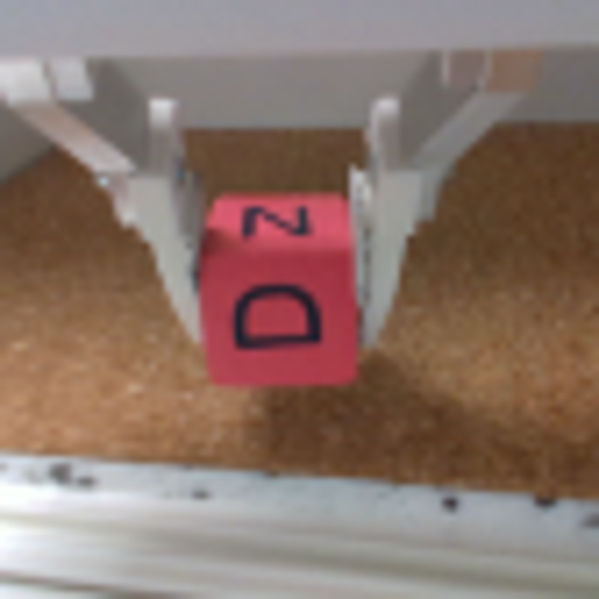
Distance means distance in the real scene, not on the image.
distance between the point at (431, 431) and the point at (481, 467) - 2 centimeters
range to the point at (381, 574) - 18 centimeters
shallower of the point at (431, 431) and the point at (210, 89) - the point at (431, 431)
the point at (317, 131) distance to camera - 45 centimeters
